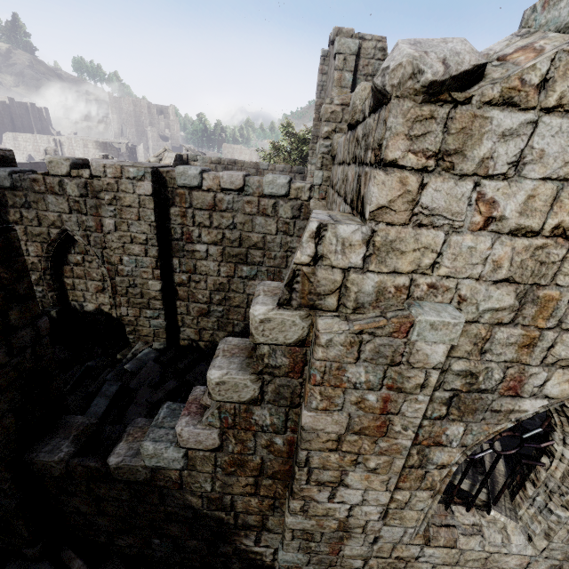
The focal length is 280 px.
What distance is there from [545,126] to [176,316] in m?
8.97

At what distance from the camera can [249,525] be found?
468 cm

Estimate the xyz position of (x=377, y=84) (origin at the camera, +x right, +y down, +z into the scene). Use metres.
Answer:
(0.76, -1.64, 2.34)

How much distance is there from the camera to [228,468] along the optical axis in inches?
161

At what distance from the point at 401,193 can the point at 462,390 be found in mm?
2487

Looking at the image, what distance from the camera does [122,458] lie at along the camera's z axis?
13.7ft

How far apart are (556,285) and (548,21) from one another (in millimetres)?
2241

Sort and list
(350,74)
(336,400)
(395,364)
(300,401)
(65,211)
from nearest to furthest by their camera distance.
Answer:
(395,364) → (336,400) → (300,401) → (65,211) → (350,74)

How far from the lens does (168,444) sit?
3.98 m

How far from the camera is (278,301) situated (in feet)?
9.69

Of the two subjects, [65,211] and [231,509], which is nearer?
[231,509]

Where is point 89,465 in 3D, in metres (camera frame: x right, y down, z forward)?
(-2.90, 2.69, 4.23)

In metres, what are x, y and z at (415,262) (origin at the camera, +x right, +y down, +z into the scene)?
(1.25, -0.21, 2.72)

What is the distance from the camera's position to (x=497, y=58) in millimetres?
2383

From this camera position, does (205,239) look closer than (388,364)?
No

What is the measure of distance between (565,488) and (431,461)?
7.22ft

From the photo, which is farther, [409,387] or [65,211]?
[65,211]

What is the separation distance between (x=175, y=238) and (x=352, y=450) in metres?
6.83

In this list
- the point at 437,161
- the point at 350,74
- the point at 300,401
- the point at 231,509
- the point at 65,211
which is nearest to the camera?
the point at 437,161

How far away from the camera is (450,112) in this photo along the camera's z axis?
7.24ft

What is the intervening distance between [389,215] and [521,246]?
1270 millimetres

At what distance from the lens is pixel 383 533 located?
463 cm

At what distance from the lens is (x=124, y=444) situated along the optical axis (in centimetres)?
436
